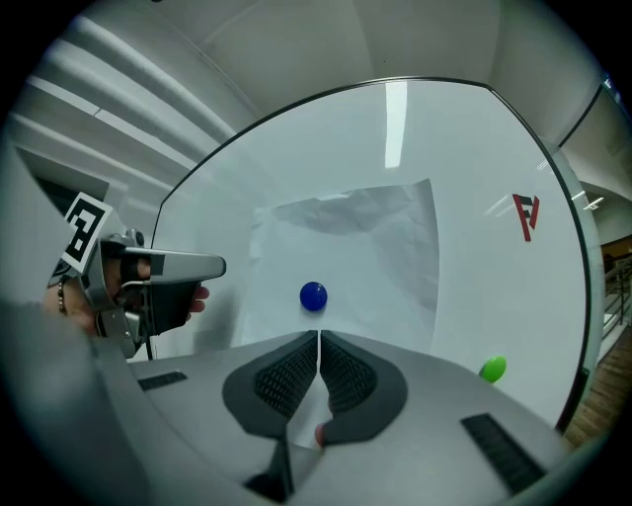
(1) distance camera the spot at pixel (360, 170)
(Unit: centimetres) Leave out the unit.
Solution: 16.0
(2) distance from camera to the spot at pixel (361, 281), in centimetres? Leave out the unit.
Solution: 13.7
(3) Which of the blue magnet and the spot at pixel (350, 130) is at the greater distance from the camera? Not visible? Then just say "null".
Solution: spot at pixel (350, 130)
